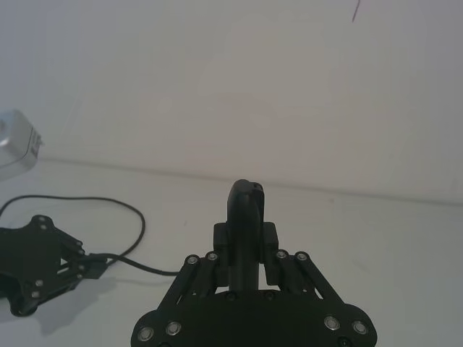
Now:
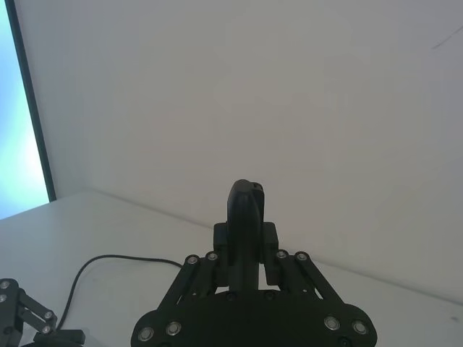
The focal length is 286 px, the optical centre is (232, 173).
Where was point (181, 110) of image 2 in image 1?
[95, 49]
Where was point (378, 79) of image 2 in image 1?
[272, 12]
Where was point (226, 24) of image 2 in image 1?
out of view
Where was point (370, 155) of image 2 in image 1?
[270, 79]
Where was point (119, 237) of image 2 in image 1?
[43, 183]
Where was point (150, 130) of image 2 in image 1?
[62, 72]
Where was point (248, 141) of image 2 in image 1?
[167, 75]
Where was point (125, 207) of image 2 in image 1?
[43, 158]
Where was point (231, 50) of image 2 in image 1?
out of view
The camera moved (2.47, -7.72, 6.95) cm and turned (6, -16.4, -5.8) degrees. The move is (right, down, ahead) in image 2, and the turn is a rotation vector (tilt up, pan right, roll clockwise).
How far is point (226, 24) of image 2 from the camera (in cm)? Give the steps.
Same point in image 1: out of view, so can't triangulate
Depth by eye: about 46.5 cm
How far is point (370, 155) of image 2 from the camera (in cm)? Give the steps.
Same point in image 1: (270, 79)
Lens distortion: small
With the camera's turn undone = (270, 79) rotated by (-6, 16.4, 5.8) degrees = (365, 113)
Shift in y = 113 - 155 = -42 px
Pixels from centre = 113 - 173 = -60 px
Depth = (focal length * move down - pixels from centre * move ahead) / shift = (286 * (-7.72) - (-60) * 6.95) / (-42) = (-2207.92 - (-417)) / (-42) = -1790.92 / (-42) = 42.6 cm
